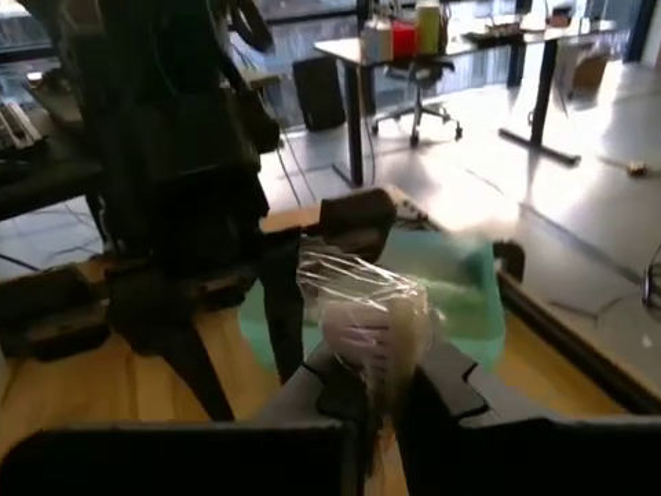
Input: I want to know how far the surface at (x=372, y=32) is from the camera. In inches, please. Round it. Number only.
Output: 82
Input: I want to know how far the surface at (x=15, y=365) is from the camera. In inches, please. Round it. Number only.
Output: 20
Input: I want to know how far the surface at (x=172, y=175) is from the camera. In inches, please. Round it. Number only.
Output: 7
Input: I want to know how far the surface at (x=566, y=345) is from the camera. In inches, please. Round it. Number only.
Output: 18
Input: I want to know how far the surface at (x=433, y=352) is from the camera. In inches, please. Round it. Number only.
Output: 3
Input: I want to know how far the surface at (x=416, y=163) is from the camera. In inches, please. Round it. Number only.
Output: 117
